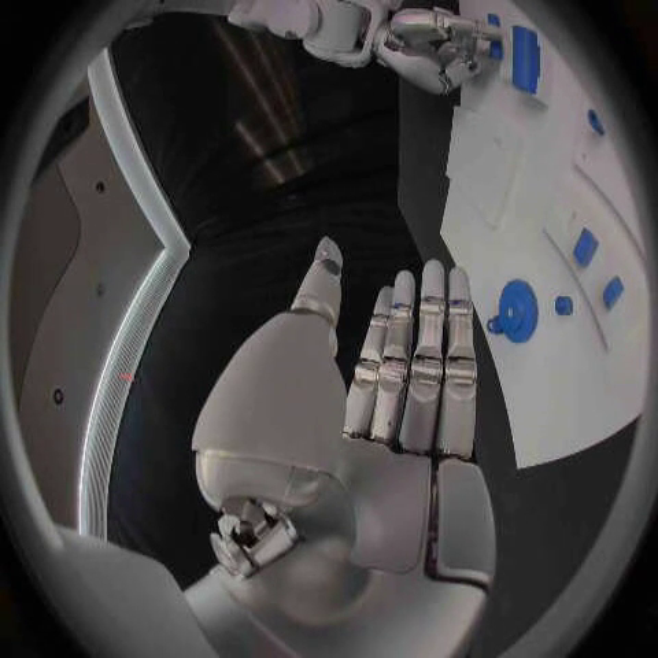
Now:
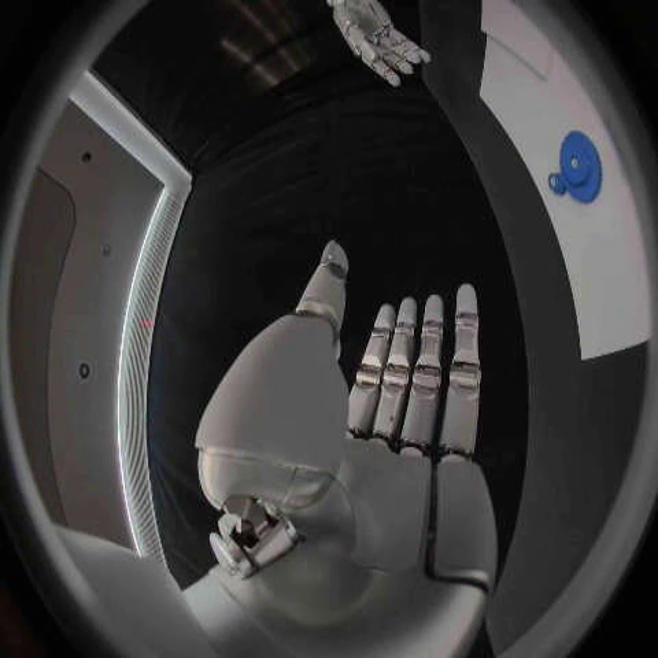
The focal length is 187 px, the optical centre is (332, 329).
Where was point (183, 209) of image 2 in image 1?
[177, 275]
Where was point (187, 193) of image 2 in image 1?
[183, 262]
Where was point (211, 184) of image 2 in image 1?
[207, 260]
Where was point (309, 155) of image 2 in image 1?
[297, 260]
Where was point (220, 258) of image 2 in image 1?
[205, 337]
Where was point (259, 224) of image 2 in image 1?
[246, 316]
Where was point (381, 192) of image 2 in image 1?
[358, 306]
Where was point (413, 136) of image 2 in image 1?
[389, 253]
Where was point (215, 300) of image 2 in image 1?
[197, 377]
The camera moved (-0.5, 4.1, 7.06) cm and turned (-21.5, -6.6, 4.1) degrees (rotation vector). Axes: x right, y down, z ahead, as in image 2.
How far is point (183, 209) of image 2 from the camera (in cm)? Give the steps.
In image 1: (177, 275)
Lens distortion: too large to triangulate
Depth ≈ 126.0 cm
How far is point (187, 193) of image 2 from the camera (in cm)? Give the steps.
In image 1: (183, 262)
Lens distortion: too large to triangulate
Depth ≈ 126.0 cm
